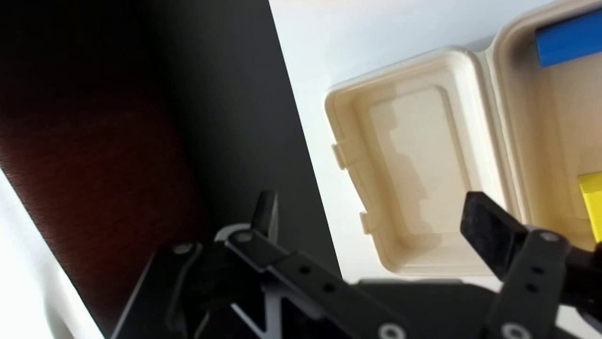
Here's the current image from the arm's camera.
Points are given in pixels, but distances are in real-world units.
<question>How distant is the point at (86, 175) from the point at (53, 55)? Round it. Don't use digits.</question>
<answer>nine inches</answer>
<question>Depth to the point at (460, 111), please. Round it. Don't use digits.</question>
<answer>thirteen inches</answer>
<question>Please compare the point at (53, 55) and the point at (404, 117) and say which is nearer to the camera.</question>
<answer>the point at (404, 117)</answer>
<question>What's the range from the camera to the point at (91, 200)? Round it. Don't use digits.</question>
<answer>twenty-eight inches</answer>
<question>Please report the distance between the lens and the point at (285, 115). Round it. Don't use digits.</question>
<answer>twenty-eight inches</answer>
